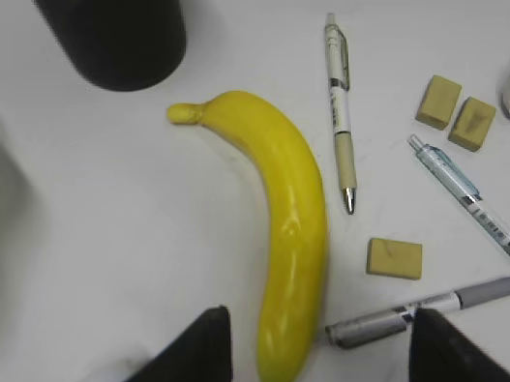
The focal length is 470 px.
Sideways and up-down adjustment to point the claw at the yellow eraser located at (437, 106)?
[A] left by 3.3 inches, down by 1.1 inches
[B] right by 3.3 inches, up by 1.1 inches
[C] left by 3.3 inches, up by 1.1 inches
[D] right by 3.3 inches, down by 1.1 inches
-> B
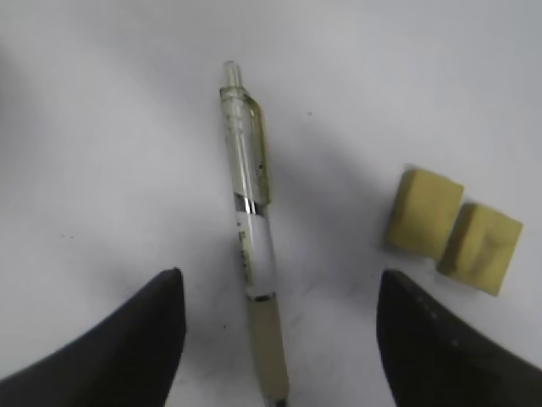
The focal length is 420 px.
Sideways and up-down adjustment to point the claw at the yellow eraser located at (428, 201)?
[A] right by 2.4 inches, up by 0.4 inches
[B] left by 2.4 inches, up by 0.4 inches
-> A
